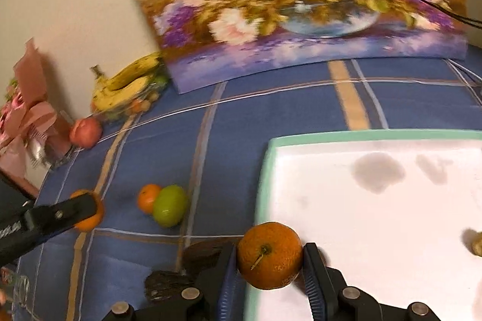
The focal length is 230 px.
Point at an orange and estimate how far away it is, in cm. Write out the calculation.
Pixel: (269, 251)
Edges: (269, 222), (269, 289)
Span in the image = 289 − 222 = 67 px
Real span ≈ 3.5 cm
Distance from the camera = focal length × real span ÷ span in the image = 230 × 3.5 ÷ 67 = 12.0 cm
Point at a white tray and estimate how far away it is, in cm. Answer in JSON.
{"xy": [392, 205], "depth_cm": 20.4}
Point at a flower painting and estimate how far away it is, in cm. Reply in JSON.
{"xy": [233, 2], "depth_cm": 28.3}
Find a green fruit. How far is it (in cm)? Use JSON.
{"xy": [169, 205], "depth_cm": 24.3}
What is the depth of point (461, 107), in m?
0.23
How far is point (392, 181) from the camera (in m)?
0.22
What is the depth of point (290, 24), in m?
0.31
